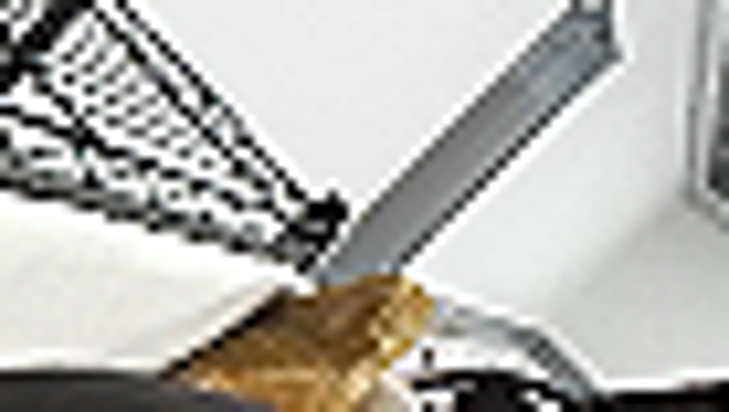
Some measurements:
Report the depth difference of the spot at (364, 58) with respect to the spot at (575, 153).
-0.95 meters.
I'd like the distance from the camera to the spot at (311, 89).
1.22 meters.
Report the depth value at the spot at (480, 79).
1.57 meters.
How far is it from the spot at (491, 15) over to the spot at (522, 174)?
0.72 meters.
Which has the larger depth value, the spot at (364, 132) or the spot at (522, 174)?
The spot at (522, 174).
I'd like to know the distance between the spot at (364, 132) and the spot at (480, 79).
0.24 meters.
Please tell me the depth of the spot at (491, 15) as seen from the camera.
1.43 meters.
